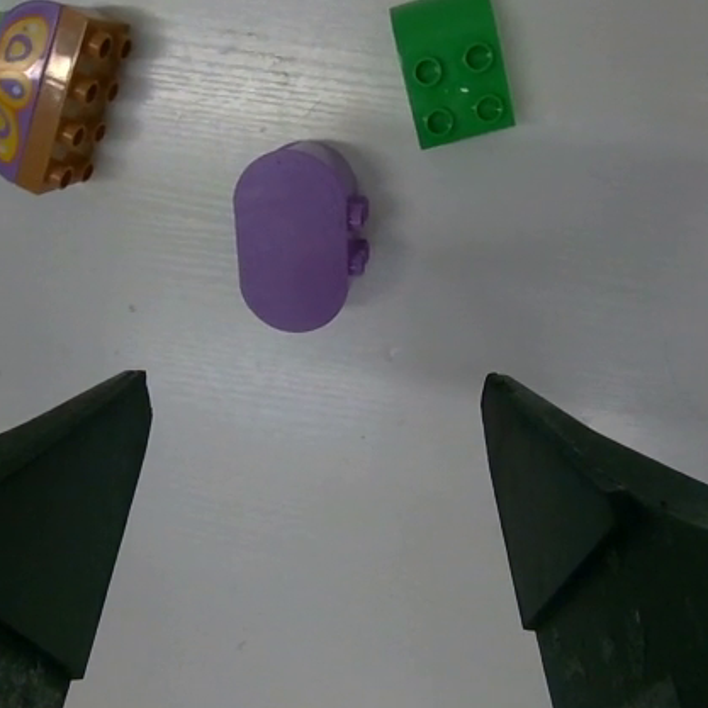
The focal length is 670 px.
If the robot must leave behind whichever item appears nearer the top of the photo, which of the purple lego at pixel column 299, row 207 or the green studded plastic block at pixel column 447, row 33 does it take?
the purple lego
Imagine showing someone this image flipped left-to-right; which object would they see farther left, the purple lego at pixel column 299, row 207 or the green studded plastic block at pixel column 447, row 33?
the green studded plastic block
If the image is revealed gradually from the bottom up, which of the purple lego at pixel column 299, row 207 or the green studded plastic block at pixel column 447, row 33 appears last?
the green studded plastic block
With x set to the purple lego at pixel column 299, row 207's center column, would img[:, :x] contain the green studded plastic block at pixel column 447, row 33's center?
no
